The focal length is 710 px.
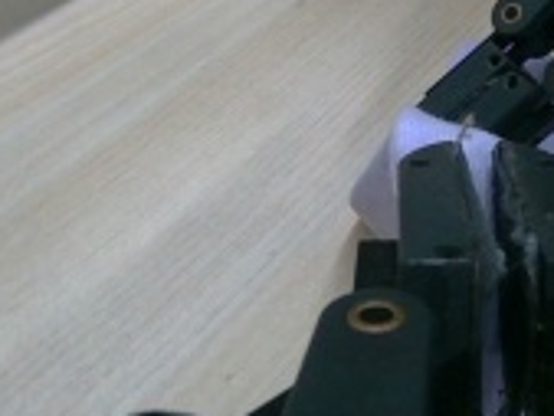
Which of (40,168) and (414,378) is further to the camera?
(40,168)

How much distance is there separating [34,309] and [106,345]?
1.7 cm

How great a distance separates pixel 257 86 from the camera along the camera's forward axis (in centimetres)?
19.4

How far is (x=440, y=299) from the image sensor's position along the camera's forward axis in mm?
72

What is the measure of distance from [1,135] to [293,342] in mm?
83

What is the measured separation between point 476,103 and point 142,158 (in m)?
0.081

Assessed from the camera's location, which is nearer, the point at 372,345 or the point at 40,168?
the point at 372,345

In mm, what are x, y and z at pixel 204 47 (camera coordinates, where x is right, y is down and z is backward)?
(-19, -44, -199)

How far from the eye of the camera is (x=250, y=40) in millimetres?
202

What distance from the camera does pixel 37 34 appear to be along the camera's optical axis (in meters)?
0.195

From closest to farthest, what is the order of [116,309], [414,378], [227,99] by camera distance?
[414,378]
[116,309]
[227,99]

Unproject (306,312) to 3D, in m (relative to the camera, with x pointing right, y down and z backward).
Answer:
(0.008, 0.024, -0.167)

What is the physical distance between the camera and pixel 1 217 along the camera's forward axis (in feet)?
0.560

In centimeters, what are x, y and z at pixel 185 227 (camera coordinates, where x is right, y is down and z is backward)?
(-2.0, 0.4, -17.4)

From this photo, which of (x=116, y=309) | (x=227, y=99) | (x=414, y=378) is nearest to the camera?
(x=414, y=378)

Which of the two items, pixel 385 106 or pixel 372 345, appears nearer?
pixel 372 345

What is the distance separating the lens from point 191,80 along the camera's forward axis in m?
0.193

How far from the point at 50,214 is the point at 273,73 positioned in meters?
0.067

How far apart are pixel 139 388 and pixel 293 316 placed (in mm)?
35

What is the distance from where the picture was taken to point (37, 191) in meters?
0.174

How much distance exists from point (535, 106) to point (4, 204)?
4.70 inches

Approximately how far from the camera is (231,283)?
0.168 m

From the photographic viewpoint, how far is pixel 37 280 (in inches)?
6.49
